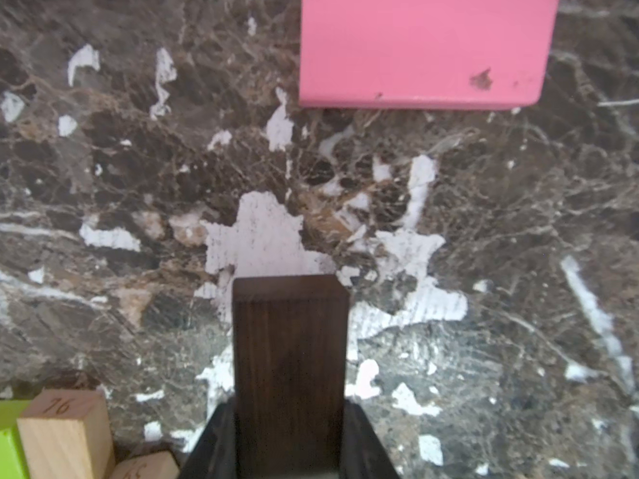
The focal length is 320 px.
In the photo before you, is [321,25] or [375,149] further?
[375,149]

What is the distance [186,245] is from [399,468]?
11.8 centimetres

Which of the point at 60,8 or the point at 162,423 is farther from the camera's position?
the point at 162,423

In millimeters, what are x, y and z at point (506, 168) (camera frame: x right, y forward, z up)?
(57, 106, 21)

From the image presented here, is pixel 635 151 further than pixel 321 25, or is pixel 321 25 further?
pixel 635 151

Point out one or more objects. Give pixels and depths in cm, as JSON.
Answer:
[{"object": "loose pink block", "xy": [427, 34], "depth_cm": 8.1}, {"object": "dark brown block", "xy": [289, 349], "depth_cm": 7.9}]

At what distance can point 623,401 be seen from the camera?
0.427 feet

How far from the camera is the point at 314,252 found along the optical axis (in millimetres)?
109

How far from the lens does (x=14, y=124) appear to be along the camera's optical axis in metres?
0.094

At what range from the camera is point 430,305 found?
0.116 m

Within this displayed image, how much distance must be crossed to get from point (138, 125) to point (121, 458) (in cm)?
12.5

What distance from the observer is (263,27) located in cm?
9.1

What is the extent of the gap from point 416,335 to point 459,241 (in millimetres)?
34

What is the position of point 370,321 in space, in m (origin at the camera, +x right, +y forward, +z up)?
(0.017, 0.117, -0.027)

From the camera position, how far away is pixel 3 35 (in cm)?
8.7

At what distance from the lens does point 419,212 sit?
108mm

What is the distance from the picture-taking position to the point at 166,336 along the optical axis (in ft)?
0.377

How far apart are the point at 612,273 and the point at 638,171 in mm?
31
